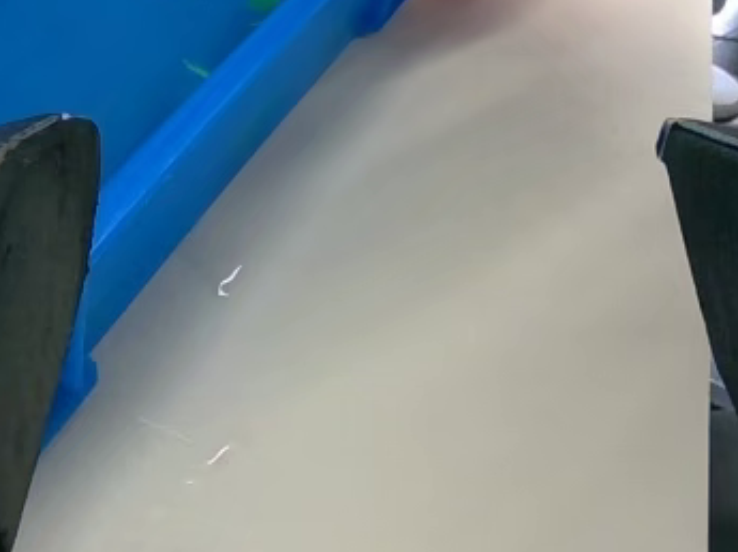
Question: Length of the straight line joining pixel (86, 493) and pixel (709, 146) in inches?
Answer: 6.4 inches

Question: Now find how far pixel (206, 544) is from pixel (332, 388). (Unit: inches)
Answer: 2.2 inches

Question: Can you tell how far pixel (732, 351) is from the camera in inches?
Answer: 3.4 inches

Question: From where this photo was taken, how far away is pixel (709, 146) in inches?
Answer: 3.5 inches

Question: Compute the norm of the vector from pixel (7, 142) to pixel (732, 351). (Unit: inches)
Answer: 2.9 inches

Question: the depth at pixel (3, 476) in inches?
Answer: 2.7 inches

